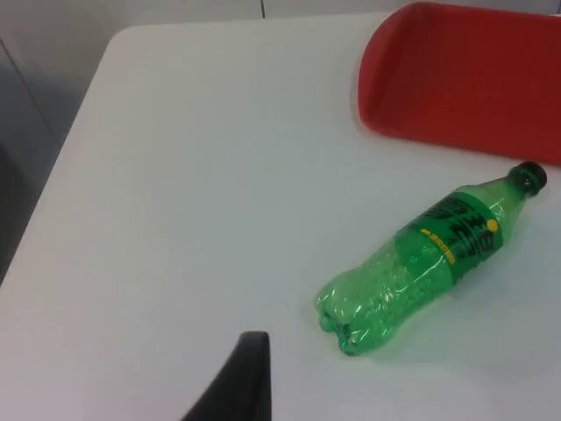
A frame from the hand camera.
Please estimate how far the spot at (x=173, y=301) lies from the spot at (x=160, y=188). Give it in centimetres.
Around 14 cm, point to point.
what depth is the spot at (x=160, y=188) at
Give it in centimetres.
That's 56 cm.
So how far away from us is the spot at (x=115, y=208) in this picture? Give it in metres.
Estimated at 0.55 m.
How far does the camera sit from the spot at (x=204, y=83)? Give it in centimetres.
The spot at (x=204, y=83) sits about 66 cm away.
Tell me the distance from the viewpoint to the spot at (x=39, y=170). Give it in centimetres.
Looks like 101 cm.
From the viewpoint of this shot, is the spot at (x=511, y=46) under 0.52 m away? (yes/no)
no
